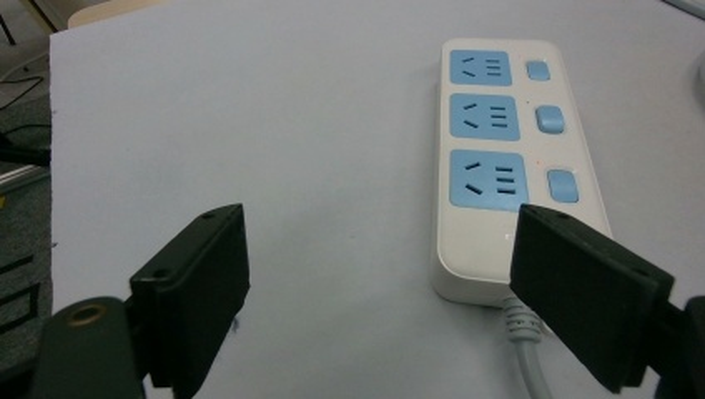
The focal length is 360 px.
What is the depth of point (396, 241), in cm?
18.1
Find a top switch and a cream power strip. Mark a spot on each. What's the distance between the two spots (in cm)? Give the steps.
Top switch: pixel (537, 67), depth ≈ 20.8 cm
Cream power strip: pixel (512, 160), depth ≈ 17.1 cm
Offset across the image ≈ 6.6 cm
Depth offset = 20.8 - 17.1 = 3.7 cm
Straight-line distance = √(offset across the image² + depth offset²) = √(6.6² + 3.7²) = 7.6 cm
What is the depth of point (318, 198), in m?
0.200
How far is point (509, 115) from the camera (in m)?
0.187
